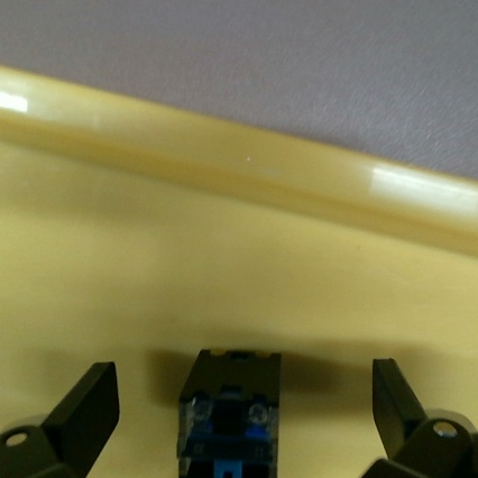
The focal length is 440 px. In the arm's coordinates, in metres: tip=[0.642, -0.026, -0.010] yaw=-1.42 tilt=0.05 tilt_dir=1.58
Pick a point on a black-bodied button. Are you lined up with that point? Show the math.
Black-bodied button: pixel (229, 410)
Spot straight below the gripper: (245, 369)
Offset right in the picture ≈ 0.000 m
Offset up in the picture ≈ 0.006 m (measured in the arm's xy plane; from this camera angle, the point appears below the landing spot)
Picture right, in the arm's axes = (cos(yaw), sin(yaw)) = (cos(-1.42), sin(-1.42)) = (0.150, -0.989)
Picture up, in the arm's axes = (-sin(yaw), cos(yaw)) = (0.989, 0.150)
Move = offset right · picture right + offset up · picture up = 0.000 · (0.150, -0.989) + 0.006 · (0.989, 0.150) = (0.006, 0.001) m
New position = tip + move = (0.642, -0.026) + (0.006, 0.001) = (0.648, -0.025) m
Length of the move = √(0.006² + 0.001²) = 0.006 m
Lined up (within 0.02 m)? 0.006 < 0.02, so yes
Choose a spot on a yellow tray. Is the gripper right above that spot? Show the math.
Yellow tray: pixel (249, 172)
Spot straight below the gripper: (245, 369)
Offset right in the picture ≈ 0.007 m
Offset up in the picture ≈ 0.075 m
Picture right, in the arm's axes = (cos(yaw), sin(yaw)) = (cos(-1.42), sin(-1.42)) = (0.150, -0.989)
Picture up, in the arm's axes = (-sin(yaw), cos(yaw)) = (0.989, 0.150)
Move = offset right · picture right + offset up · picture up = 0.007 · (0.150, -0.989) + 0.075 · (0.989, 0.150) = (0.075, 0.004) m
New position = tip + move = (0.642, -0.026) + (0.075, 0.004) = (0.717, -0.022) m
Length of the move = √(0.075² + 0.004²) = 0.075 m
Lined up (within 0.02 m)? 0.075 ≥ 0.02, so no
